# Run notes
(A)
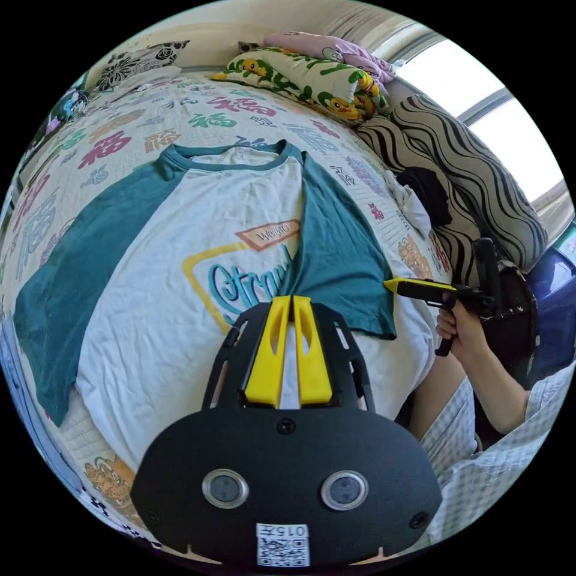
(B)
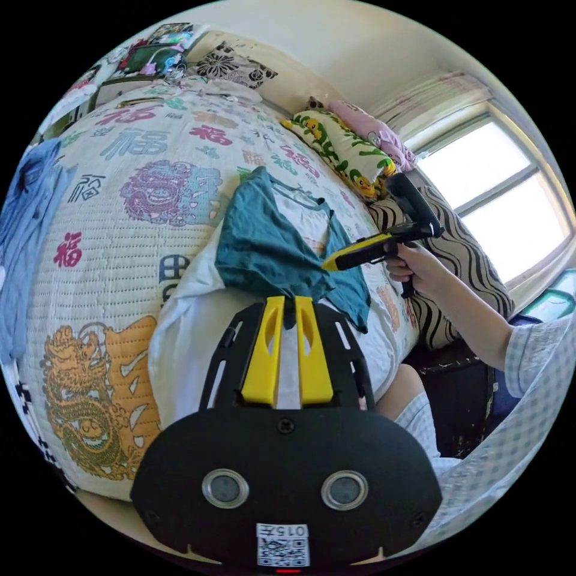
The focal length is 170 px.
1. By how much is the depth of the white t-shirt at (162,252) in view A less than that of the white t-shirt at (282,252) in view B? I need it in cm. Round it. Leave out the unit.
11
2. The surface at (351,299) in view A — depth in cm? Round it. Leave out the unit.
23
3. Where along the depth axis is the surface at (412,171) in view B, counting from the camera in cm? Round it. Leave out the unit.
101
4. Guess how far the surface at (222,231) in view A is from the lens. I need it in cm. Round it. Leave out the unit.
18
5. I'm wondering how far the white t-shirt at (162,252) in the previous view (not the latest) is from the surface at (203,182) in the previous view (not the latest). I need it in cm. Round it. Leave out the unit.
11
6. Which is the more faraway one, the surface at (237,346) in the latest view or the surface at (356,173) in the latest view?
surface at (356,173) in the latest view
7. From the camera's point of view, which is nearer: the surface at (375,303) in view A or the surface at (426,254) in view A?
surface at (375,303) in view A
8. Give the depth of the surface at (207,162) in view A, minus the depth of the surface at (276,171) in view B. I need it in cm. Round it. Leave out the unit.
-23
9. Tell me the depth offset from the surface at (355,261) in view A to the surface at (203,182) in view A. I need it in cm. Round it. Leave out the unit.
-7
